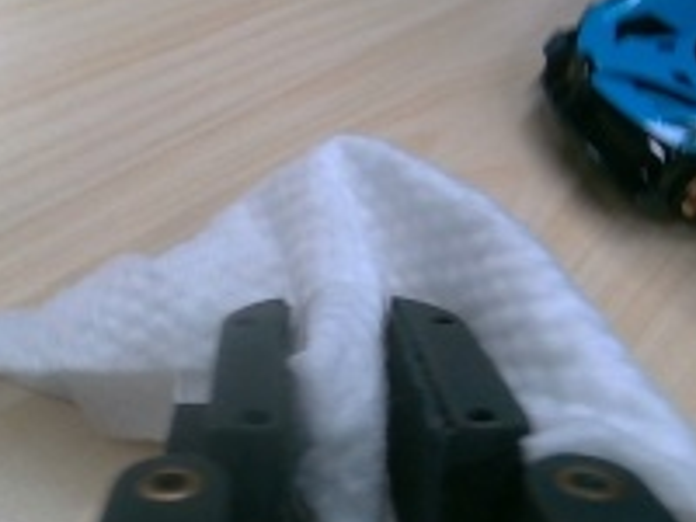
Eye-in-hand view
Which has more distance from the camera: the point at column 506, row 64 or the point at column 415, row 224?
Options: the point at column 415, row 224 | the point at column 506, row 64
the point at column 506, row 64
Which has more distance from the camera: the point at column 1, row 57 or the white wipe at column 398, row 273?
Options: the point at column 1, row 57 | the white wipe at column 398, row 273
the point at column 1, row 57
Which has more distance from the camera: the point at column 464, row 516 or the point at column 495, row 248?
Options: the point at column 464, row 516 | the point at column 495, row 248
the point at column 495, row 248
